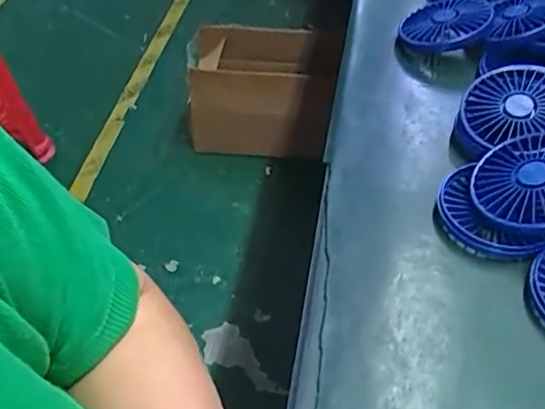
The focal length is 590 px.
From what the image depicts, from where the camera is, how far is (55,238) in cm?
26.2

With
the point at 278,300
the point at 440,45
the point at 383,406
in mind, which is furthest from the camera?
the point at 278,300

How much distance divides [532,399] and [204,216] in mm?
1156

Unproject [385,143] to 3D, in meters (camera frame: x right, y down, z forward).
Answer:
(0.093, -0.049, 0.482)

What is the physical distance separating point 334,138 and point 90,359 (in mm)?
258

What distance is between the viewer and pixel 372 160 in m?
0.467

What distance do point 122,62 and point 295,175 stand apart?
57.7 centimetres

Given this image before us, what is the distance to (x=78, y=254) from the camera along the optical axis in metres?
0.280

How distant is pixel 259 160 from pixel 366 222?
105.3 cm

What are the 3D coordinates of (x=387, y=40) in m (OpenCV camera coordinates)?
(0.113, -0.158, 0.585)

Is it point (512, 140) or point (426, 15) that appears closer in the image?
point (512, 140)

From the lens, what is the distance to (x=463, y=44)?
0.550m

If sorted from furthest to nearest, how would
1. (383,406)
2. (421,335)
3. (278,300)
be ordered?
(278,300) > (421,335) > (383,406)

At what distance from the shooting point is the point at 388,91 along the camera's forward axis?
527 mm

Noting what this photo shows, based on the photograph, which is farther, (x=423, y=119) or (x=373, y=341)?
(x=423, y=119)

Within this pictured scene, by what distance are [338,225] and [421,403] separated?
0.143 metres

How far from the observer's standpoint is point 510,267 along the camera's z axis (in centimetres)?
38.7

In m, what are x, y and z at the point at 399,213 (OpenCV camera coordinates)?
(0.093, 0.007, 0.426)

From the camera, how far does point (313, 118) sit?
1329 millimetres

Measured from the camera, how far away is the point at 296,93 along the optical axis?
1337 millimetres

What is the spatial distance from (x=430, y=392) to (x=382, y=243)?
0.115m

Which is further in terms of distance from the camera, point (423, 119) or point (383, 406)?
point (423, 119)

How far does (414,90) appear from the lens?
0.535m
